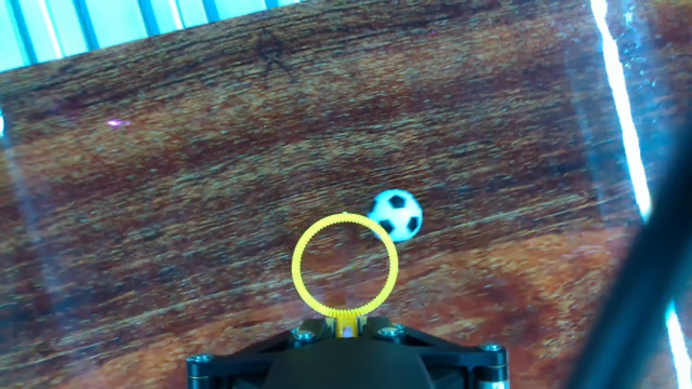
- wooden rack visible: Nope
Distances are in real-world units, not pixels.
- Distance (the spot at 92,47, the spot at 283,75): 0.116 m
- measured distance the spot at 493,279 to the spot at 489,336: 0.039 m
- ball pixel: 397,214
